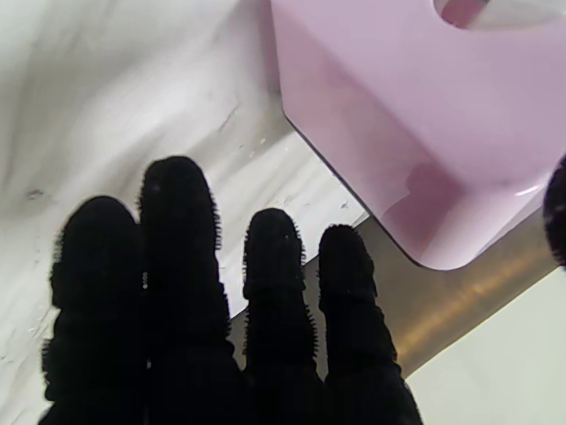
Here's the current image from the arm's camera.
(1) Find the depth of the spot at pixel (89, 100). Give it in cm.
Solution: Somewhere near 13.5 cm.
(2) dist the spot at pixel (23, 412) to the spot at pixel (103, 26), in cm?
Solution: Best guess: 34.5 cm.
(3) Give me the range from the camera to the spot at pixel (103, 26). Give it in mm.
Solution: 119 mm from the camera.
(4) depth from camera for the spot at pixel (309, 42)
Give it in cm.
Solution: Looks like 12.6 cm.
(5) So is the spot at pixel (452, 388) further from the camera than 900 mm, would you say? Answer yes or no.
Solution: No
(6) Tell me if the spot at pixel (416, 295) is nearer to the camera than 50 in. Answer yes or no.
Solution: Yes
